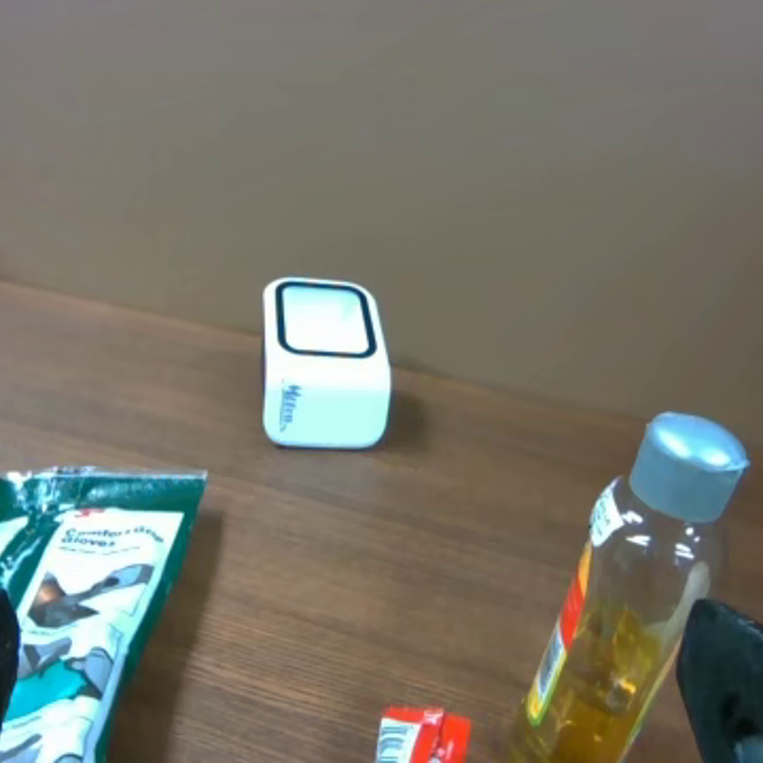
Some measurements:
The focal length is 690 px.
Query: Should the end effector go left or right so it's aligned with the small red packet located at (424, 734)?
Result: right
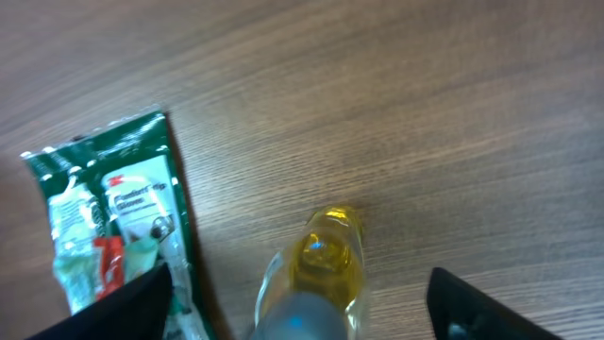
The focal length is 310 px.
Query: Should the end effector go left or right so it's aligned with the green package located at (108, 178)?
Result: left
